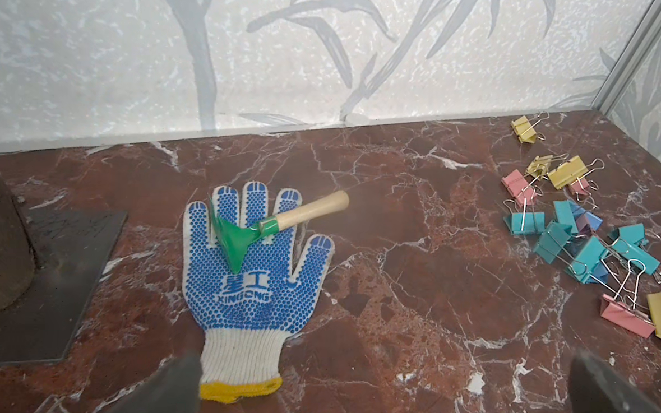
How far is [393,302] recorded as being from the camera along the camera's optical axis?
0.39 m

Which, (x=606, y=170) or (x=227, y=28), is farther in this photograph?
(x=606, y=170)

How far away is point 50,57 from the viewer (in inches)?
17.75

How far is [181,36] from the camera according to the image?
468 millimetres

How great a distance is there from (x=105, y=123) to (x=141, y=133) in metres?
0.04

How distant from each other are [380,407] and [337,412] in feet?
0.12

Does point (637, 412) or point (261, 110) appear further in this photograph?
point (261, 110)

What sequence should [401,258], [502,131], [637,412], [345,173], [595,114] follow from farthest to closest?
1. [595,114]
2. [502,131]
3. [345,173]
4. [401,258]
5. [637,412]

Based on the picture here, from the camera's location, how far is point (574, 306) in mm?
410

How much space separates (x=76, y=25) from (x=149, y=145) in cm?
14.1

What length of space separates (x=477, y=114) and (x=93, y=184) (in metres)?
0.59

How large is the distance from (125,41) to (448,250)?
441 millimetres

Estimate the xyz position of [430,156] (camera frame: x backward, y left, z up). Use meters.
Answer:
(-0.552, -0.154, 0.072)

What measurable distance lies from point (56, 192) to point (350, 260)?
31.7 centimetres

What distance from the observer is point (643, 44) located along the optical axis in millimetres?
652

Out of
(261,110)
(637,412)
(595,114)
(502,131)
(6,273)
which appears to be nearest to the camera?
(637,412)

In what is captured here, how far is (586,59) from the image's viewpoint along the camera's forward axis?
26.50 inches

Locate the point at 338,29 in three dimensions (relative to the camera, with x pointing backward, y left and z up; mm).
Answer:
(-509, -14, 233)

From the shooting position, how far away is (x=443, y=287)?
16.11 inches

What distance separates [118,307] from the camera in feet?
1.21

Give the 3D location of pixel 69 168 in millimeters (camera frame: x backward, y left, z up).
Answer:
(-465, 287, 44)

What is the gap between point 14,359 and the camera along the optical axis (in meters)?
0.33

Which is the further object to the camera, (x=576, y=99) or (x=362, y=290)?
(x=576, y=99)
